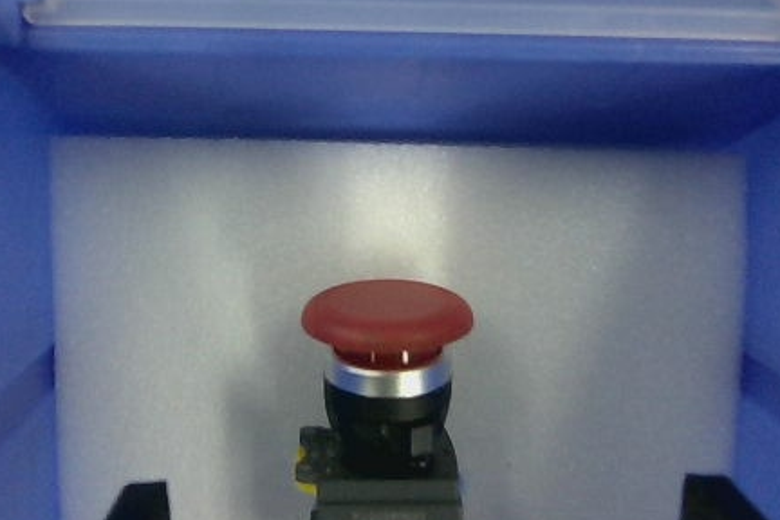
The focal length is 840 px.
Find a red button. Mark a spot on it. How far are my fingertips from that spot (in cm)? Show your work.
Where the fingertips would meet: pixel (421, 499), depth ≈ 16.0 cm
Red button: pixel (385, 324), depth ≈ 17.9 cm
Forward = object depth - fingertip depth = 17.9 - 16.0 = 1.9 cm
Right of the fingertips ≈ -0.6 cm
Down from the fingertips ≈ -3.1 cm
Total distance = √(forward² + right² + down²) = √(1.9² + (-0.6)² + (-3.1)²) = 3.7 cm
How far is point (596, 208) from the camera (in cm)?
21.0
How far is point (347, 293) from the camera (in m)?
0.20
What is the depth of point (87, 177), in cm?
20.5
